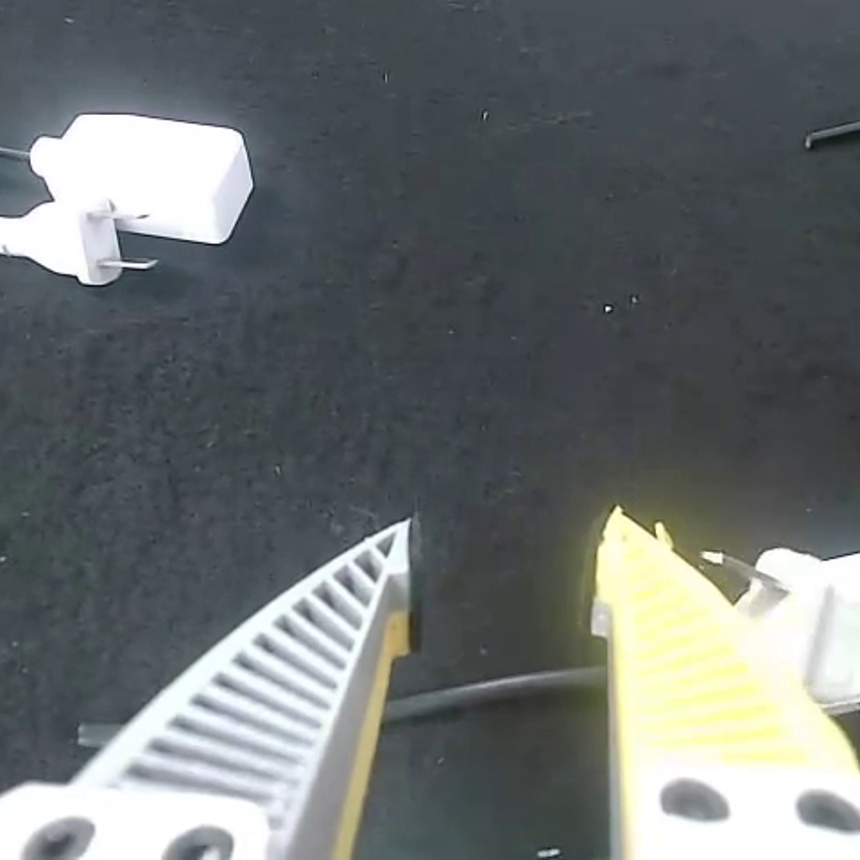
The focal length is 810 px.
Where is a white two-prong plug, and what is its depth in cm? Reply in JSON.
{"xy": [72, 240], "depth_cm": 21.2}
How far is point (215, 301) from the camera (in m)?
0.223
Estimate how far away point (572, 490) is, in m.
0.199
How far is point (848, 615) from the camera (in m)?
0.133
